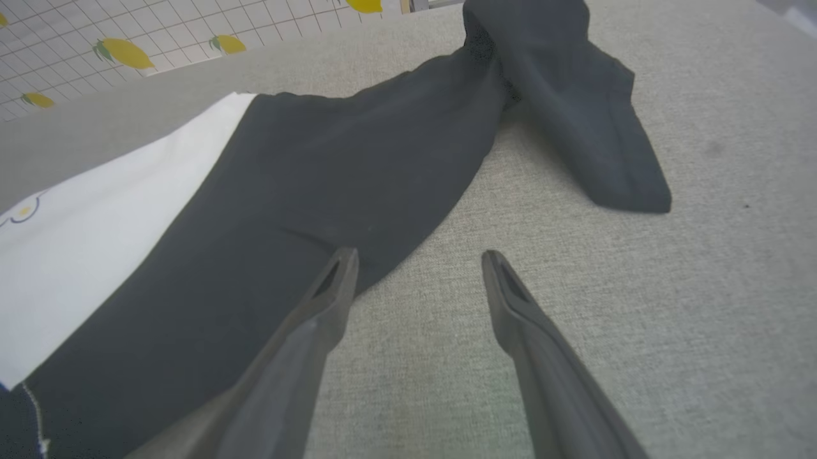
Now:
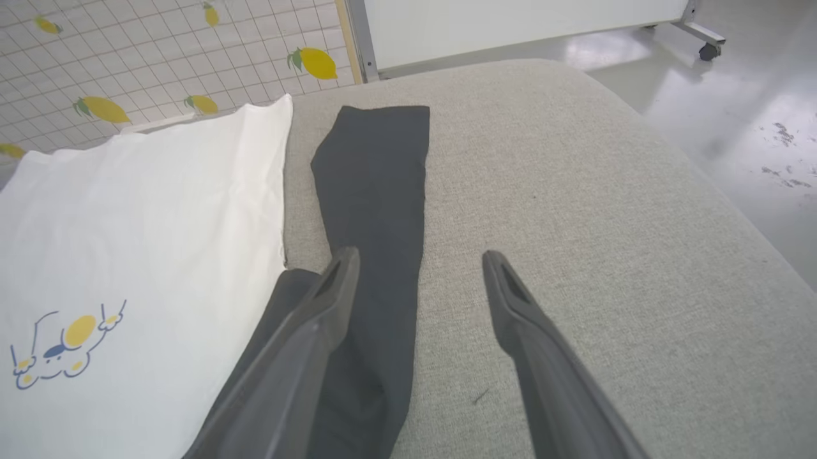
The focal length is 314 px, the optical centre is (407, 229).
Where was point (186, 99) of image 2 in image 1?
[212, 40]
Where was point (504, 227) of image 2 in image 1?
[698, 260]
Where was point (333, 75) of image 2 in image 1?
[377, 8]
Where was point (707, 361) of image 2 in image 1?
out of view
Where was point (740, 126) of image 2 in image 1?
out of view
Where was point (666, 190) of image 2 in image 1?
out of view
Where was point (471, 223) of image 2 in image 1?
[637, 248]
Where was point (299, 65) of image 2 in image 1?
out of view
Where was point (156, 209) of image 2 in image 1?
[144, 193]
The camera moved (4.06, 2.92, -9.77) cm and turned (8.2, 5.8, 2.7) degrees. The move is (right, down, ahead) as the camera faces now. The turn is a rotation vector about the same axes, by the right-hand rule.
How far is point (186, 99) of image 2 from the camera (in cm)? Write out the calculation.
Same point in image 1: (212, 40)
Lens distortion: small
With the camera's turn undone = (212, 40) rotated by (-8.2, -5.8, -2.7) degrees = (173, 96)
Shift in x = 173 - 186 = -13 px
Pixels from centre = 173 - 407 = -234 px
Depth = (focal length · move right - pixels from centre · move ahead) / shift = (314 · 4.06 - (-234) · (-9.77)) / (-13) = (1274.84 - 2286.18) / (-13) = -1011.34 / (-13) = 77.8 cm
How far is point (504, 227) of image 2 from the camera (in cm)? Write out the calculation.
Same point in image 1: (698, 260)
Lens distortion: too large to triangulate
Estimated depth ≈ 24.1 cm
